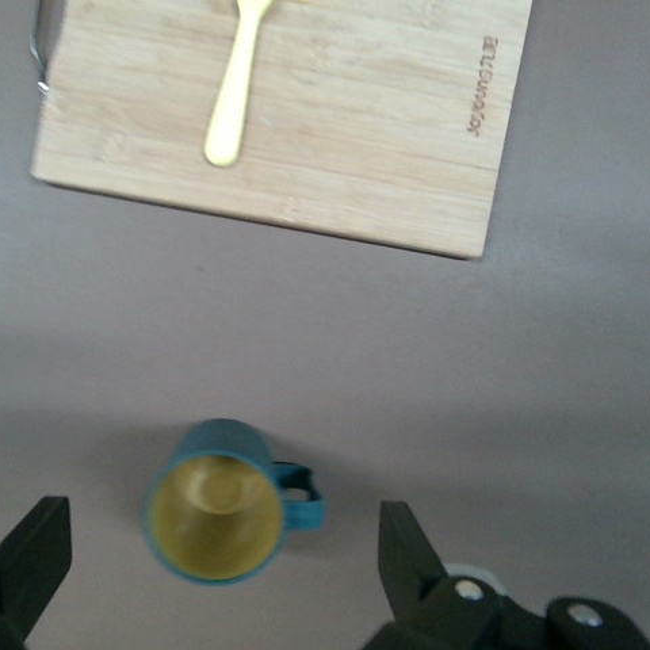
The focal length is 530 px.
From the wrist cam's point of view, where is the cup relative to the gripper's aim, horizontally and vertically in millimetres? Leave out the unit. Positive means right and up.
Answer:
-21, -91
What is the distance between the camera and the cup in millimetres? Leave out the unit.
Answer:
340
